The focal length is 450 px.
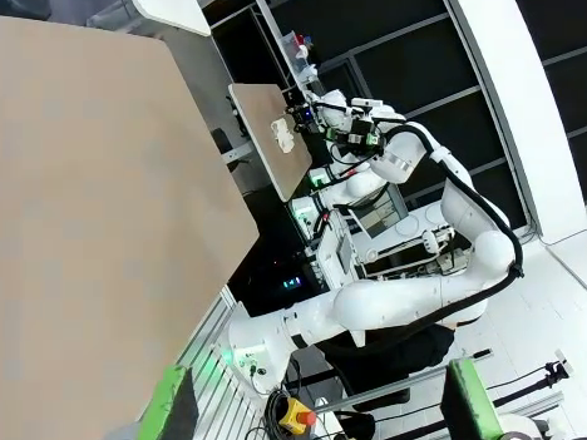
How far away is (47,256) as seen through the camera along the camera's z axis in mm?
498

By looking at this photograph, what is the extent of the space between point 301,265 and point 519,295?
2.656 m

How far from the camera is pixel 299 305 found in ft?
3.580

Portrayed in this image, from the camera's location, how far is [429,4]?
13.579 ft

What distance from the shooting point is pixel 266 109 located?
2.396 meters

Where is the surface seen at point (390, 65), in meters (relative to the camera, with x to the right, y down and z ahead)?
(0.974, -1.590, 4.413)

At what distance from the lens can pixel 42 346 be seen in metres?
0.435

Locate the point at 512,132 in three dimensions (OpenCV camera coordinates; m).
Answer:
(2.184, -0.911, 4.162)

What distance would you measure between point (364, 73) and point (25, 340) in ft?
14.740

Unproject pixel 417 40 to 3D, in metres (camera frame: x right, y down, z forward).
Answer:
(1.232, -1.846, 4.290)

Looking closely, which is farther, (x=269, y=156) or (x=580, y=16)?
(x=580, y=16)

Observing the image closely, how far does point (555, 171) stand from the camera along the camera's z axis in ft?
13.731

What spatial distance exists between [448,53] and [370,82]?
86.8 cm

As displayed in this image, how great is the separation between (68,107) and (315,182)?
7.098 feet

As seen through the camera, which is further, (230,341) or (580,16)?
(580,16)

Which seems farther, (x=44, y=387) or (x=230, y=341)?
(x=230, y=341)

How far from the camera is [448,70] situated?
432.7 centimetres

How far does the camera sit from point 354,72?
445.3 centimetres

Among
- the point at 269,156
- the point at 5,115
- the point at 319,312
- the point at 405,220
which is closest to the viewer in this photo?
the point at 5,115

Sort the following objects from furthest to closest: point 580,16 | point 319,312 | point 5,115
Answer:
1. point 580,16
2. point 319,312
3. point 5,115

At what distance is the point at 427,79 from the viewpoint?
439.9 cm

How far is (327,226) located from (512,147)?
2.841 meters

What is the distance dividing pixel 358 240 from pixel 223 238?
7.368 ft
